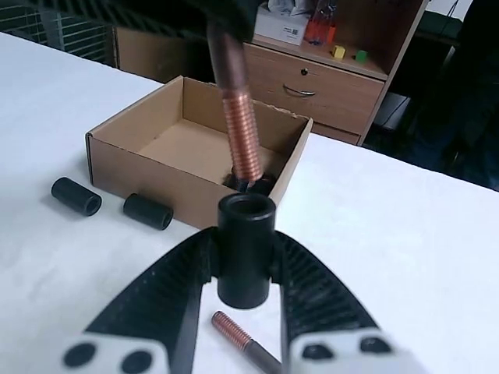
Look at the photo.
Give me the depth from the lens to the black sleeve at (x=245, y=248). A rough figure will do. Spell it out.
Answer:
Twelve centimetres
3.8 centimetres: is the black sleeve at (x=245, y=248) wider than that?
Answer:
No
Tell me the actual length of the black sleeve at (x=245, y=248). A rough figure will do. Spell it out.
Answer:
Four centimetres
